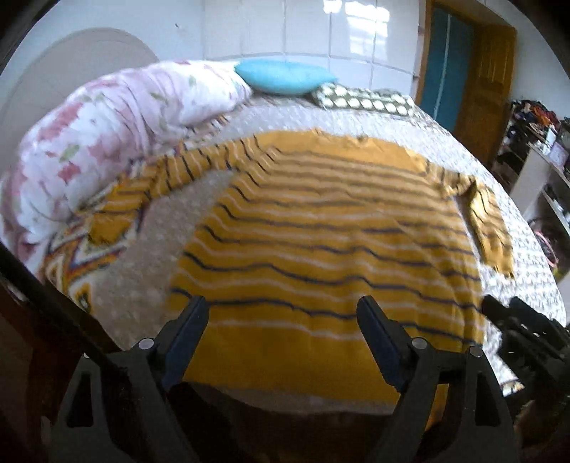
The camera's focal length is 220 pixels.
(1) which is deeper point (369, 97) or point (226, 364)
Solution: Point (369, 97)
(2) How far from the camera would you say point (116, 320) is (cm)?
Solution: 17.6 centimetres
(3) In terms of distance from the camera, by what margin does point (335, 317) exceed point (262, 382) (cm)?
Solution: 3.7 centimetres
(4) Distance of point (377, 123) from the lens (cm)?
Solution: 61.5 centimetres
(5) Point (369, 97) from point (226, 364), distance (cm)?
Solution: 92.1 centimetres
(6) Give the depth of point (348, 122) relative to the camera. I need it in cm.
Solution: 59.2 centimetres
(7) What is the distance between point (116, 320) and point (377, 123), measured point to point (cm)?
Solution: 81.8 centimetres
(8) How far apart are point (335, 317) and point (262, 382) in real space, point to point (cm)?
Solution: 8.6 centimetres
